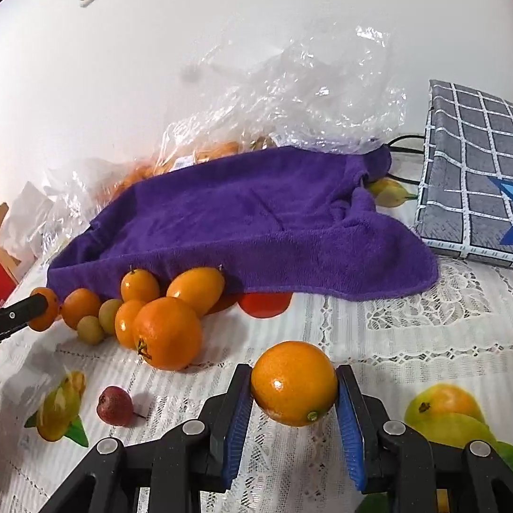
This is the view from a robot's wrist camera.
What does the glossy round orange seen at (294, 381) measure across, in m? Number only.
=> 0.032
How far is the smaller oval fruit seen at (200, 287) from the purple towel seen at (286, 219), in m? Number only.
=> 0.106
